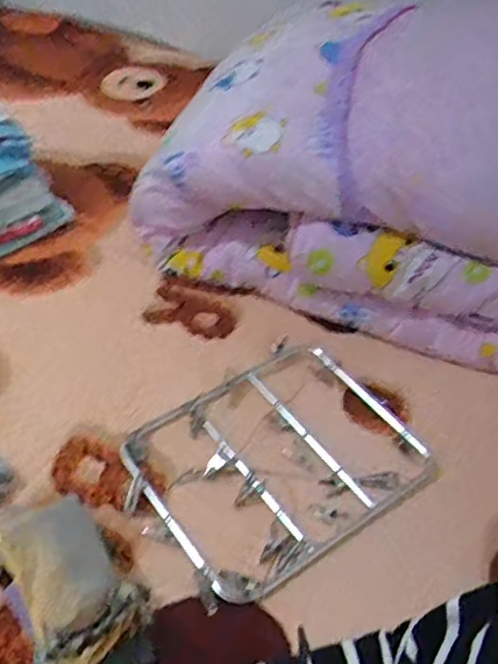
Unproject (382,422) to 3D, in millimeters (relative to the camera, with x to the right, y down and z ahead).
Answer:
(175, 119, 875)

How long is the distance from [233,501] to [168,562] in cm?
10.6

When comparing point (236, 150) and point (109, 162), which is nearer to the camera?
point (236, 150)

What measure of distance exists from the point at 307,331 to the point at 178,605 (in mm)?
489

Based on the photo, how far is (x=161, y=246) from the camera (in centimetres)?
104.5

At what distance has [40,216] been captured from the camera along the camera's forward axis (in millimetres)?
1078

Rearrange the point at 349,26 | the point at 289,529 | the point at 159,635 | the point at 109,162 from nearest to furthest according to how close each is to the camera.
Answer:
the point at 159,635
the point at 289,529
the point at 109,162
the point at 349,26

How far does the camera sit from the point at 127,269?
1.039 metres

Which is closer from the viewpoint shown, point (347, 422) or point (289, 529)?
point (289, 529)

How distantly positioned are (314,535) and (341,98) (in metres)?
0.624

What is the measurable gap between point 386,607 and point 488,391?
432mm

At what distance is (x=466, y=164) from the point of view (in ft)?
3.741

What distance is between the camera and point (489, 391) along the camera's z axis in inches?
40.12

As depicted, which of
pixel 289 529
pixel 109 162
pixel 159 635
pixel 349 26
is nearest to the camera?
pixel 159 635

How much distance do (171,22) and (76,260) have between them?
1.005m

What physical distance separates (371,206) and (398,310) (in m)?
0.170

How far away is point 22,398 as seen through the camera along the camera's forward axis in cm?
85.6

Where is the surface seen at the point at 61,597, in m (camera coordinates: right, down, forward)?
(-0.162, 0.228, 0.567)

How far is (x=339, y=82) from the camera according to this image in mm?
1006

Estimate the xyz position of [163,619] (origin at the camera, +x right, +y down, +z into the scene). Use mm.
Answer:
(-86, 289, 667)

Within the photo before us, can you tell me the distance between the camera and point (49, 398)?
0.865m

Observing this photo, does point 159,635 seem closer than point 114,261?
Yes

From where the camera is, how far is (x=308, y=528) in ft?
2.469
